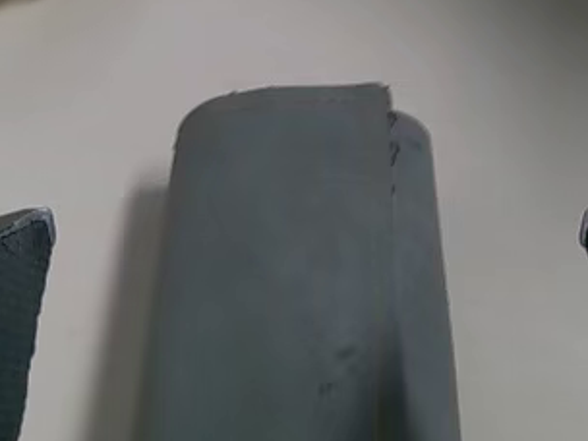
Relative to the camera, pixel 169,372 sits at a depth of 14 cm.
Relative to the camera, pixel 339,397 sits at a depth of 13 cm.
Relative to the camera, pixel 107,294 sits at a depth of 19 cm.
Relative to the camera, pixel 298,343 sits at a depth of 14 cm.
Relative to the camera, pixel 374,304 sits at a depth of 14 cm.
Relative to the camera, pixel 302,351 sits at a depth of 14 cm.
